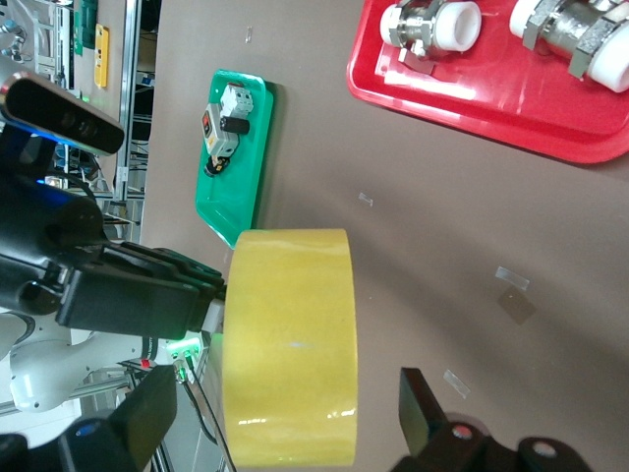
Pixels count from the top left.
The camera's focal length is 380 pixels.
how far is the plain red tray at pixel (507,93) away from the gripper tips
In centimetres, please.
32.8 centimetres

